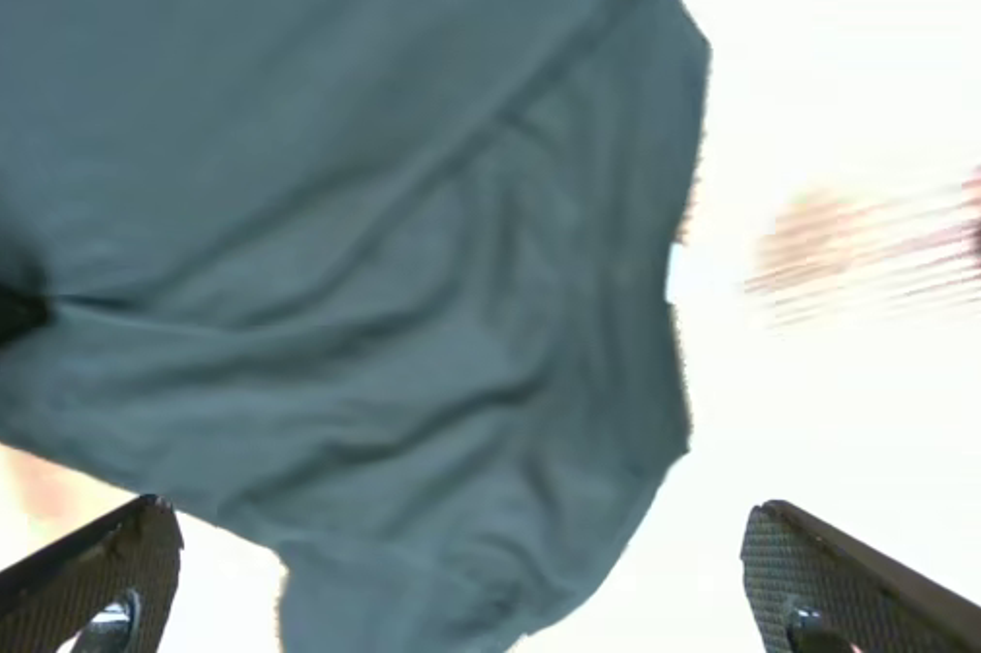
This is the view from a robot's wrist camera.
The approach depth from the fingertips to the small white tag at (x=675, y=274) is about 19 centimeters.
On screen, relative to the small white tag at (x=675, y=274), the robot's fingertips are lower.
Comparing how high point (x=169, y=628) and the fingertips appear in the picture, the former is lower.
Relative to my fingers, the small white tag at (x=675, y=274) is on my right.
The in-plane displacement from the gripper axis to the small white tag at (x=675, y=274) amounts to 9 centimeters to the right and 3 centimeters down.
